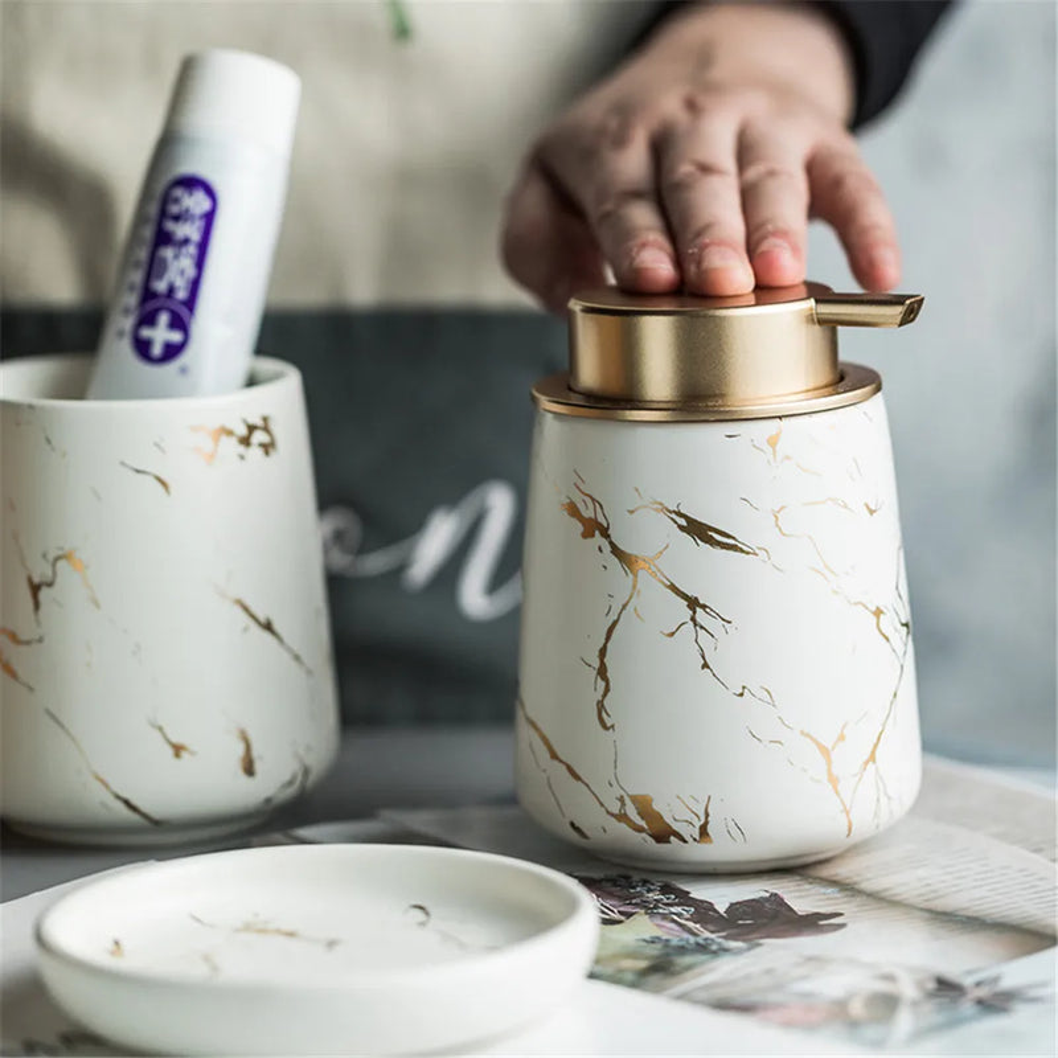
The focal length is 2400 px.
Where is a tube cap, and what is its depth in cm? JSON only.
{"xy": [236, 99], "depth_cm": 59.2}
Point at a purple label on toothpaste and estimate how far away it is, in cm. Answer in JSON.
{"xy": [173, 270], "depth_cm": 59.5}
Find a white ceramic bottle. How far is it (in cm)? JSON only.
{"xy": [716, 586], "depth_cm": 53.2}
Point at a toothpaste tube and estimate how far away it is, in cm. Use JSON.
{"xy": [201, 234], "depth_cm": 59.3}
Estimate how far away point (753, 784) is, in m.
0.540
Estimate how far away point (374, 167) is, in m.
0.791
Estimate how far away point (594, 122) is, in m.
0.676
